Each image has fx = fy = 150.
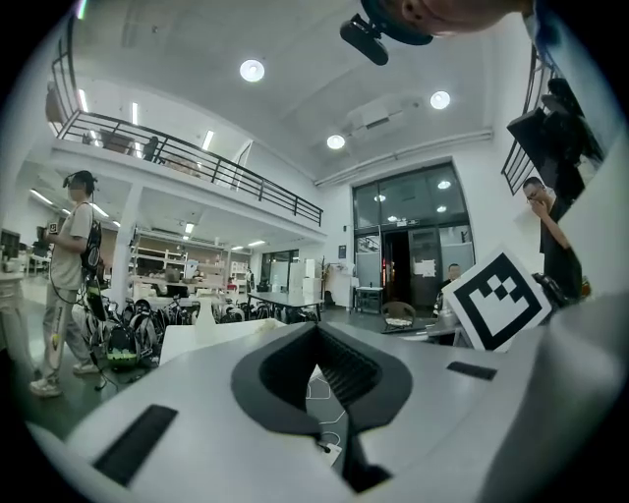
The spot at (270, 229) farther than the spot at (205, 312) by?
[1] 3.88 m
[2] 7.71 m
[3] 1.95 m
1
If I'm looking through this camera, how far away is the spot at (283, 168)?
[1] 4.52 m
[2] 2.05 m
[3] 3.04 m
1
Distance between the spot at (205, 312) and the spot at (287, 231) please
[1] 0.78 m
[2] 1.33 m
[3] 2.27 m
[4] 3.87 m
4
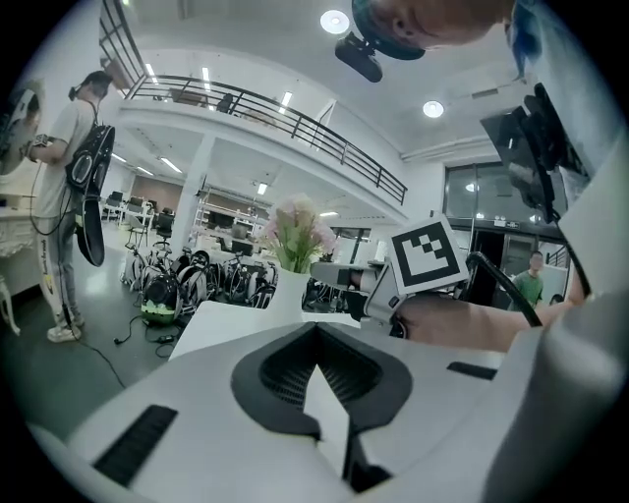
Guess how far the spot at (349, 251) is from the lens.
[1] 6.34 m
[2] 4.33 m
1
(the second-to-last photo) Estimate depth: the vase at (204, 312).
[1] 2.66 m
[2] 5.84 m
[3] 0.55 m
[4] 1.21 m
3
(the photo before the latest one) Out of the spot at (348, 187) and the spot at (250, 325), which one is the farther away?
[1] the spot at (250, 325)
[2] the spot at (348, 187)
2
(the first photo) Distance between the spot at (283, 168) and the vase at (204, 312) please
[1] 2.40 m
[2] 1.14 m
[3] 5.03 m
3
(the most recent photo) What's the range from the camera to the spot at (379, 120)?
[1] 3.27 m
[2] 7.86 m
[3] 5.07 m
1
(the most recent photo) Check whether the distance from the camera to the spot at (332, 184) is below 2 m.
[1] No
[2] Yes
1
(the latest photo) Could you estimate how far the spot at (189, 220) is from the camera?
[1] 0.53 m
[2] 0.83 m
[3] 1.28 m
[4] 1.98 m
4
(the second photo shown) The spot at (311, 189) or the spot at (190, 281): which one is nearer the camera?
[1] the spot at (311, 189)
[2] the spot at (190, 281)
2
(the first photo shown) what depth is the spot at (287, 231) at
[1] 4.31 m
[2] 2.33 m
1
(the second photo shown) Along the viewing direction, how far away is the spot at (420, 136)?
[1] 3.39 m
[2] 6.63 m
1
